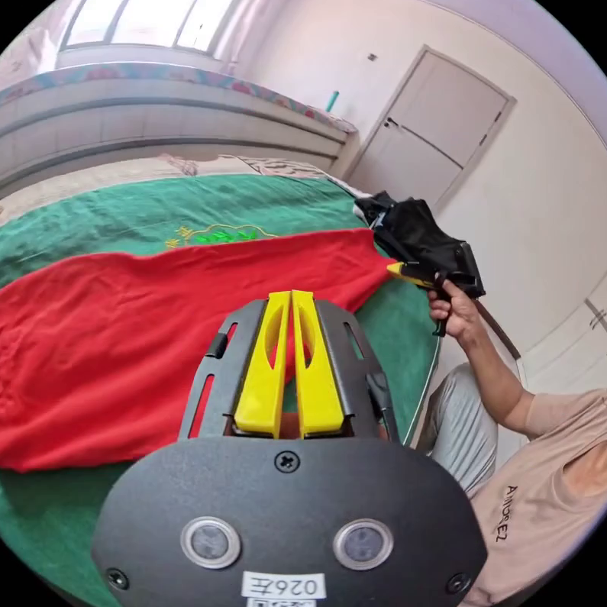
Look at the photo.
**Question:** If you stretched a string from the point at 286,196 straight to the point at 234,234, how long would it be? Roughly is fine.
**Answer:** 39 centimetres

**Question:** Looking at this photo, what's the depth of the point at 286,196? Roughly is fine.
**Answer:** 80 centimetres

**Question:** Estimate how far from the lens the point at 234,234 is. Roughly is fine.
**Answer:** 53 centimetres

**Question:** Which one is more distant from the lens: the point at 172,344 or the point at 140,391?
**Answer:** the point at 172,344

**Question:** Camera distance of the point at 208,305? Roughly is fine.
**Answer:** 36 centimetres

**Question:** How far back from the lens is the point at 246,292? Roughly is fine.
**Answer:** 42 centimetres

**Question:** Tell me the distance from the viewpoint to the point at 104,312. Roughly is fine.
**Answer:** 25 centimetres

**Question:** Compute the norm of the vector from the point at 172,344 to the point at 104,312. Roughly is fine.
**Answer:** 13 centimetres

